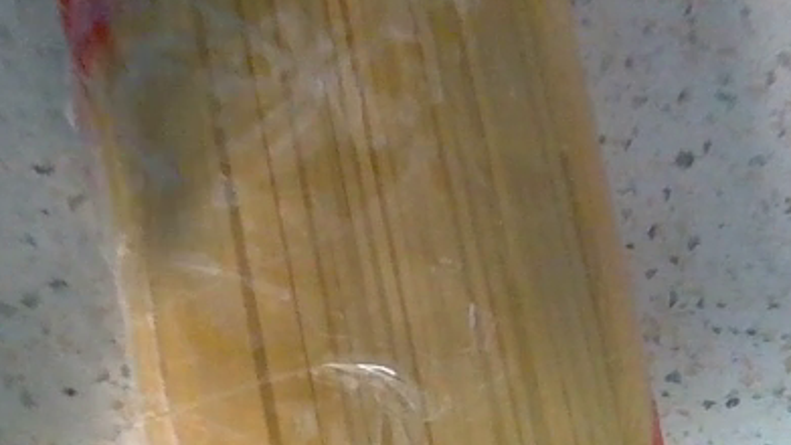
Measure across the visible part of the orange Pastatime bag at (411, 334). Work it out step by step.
Actual span ≈ 7.6 cm
Edge pixels: (140, 385), (628, 295)
Apparent span = √((628 - 140)² + (385 - 295)²) = 496 px
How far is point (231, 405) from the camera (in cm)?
10.9
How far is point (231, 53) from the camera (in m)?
0.11
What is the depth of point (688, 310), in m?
0.15
